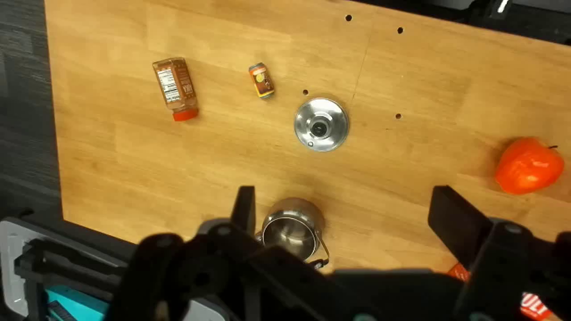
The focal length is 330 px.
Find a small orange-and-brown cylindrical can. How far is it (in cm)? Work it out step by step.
Pixel: (258, 69)
Edge pixels: (255, 64), (268, 97)
Span in pixels = √((268 - 255)² + (97 - 64)²) = 35 px
True span ≈ 5.8 cm
Depth = focal length × true span / span in pixels = 330 × 5.8 / 35 = 54.7 cm
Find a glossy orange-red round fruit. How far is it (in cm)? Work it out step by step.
Pixel: (530, 166)
Edge pixels: (516, 194), (542, 143)
Span in pixels = √((542 - 516)² + (194 - 143)²) = 57 px
True span ≈ 8.0 cm
Depth = focal length × true span / span in pixels = 330 × 8.0 / 57 = 46.3 cm
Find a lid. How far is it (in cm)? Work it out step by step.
Pixel: (187, 114)
Edge pixels: (174, 118), (197, 110)
Span in pixels = √((197 - 174)² + (118 - 110)²) = 24 px
True span ≈ 4.4 cm
Depth = focal length × true span / span in pixels = 330 × 4.4 / 24 = 60.5 cm
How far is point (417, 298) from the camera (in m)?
0.09
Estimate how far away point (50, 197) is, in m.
1.97
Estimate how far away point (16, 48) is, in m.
1.65
